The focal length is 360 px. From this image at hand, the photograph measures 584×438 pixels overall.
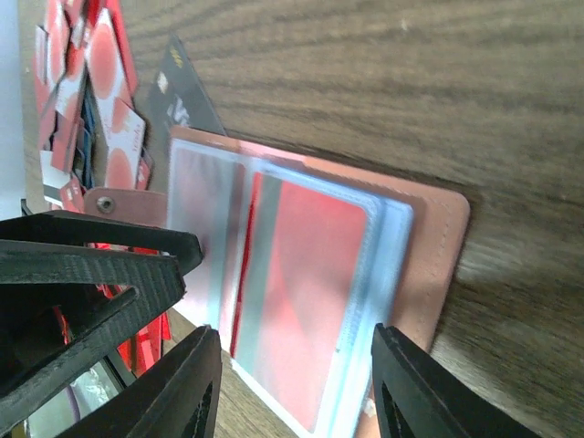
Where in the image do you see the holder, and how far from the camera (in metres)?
[439,246], 0.099 metres

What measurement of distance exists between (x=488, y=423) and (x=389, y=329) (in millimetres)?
37

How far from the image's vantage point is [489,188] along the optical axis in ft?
0.298

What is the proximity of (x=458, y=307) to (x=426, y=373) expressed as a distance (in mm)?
39

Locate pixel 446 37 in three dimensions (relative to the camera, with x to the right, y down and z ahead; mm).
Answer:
(42, -49, 95)

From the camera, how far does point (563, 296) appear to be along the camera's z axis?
0.082m

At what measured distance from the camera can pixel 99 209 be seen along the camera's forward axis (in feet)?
0.596

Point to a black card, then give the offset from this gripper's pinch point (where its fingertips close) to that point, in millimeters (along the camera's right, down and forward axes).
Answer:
(182, 91), offset (-61, -104, 100)

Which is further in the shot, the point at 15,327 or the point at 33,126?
the point at 33,126

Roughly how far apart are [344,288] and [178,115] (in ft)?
0.467

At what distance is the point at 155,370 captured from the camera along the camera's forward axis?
2.70 inches

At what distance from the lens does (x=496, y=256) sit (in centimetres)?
9.1

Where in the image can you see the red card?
(310,291)

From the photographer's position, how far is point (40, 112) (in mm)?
426

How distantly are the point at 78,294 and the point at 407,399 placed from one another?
155 millimetres

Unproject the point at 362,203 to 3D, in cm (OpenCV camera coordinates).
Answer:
(2.2, -0.5, 10.7)

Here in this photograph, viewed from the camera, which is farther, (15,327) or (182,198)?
(182,198)

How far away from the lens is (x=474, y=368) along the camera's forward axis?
0.318 feet

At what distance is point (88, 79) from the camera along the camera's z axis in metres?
0.302

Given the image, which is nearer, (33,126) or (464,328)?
(464,328)
